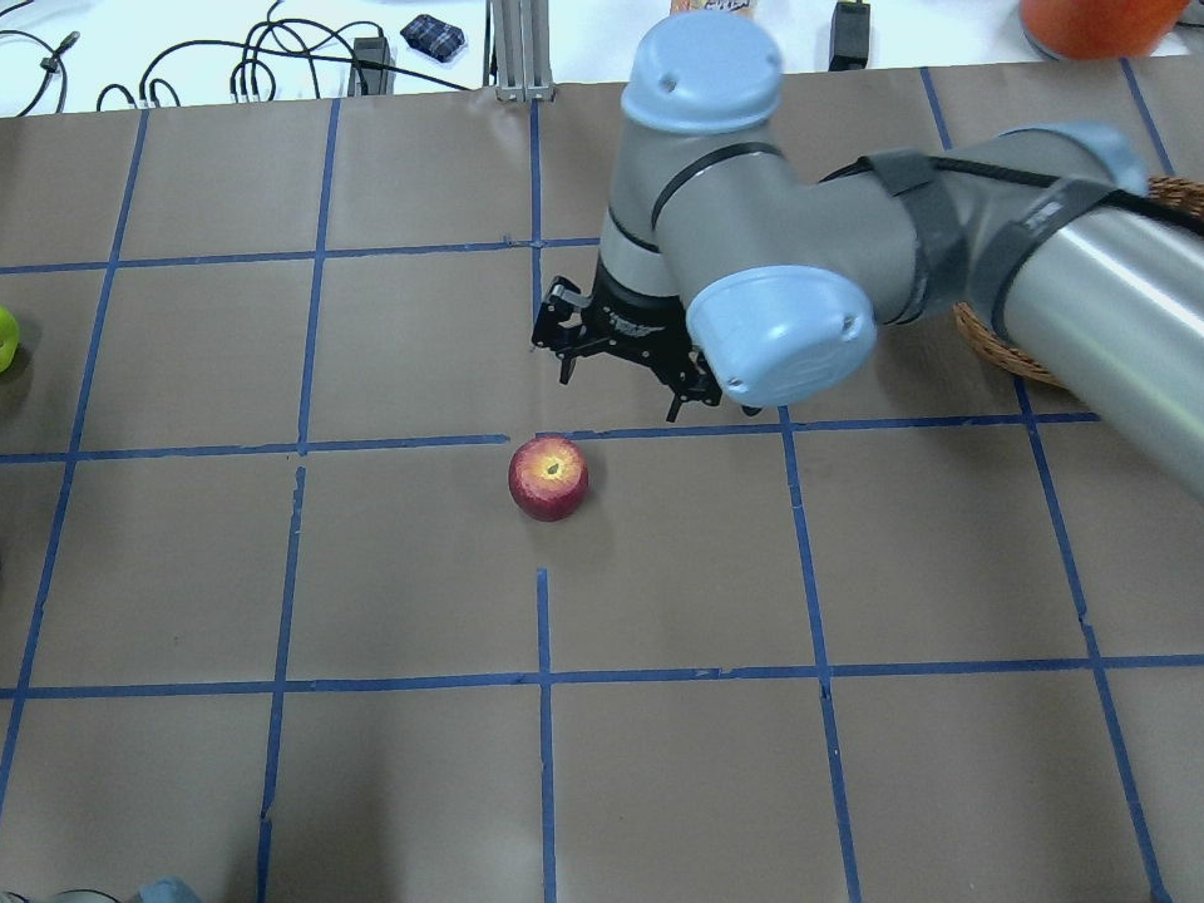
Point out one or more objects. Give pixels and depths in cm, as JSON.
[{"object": "black cable bundle", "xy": [306, 42], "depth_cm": 121.9}, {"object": "aluminium frame post", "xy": [521, 28], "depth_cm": 97.2}, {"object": "orange round object", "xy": [1098, 30], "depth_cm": 109.3}, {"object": "dark blue pouch", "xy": [443, 42], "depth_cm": 120.4}, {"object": "black adapter", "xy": [849, 49], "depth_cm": 115.2}, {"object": "black power adapter", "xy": [361, 80], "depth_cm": 116.0}]
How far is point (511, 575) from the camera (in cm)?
82.5
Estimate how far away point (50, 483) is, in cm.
89.7
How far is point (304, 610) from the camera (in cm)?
82.6
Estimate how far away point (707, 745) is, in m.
0.754
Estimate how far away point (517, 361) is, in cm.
91.8
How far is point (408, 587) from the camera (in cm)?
82.8
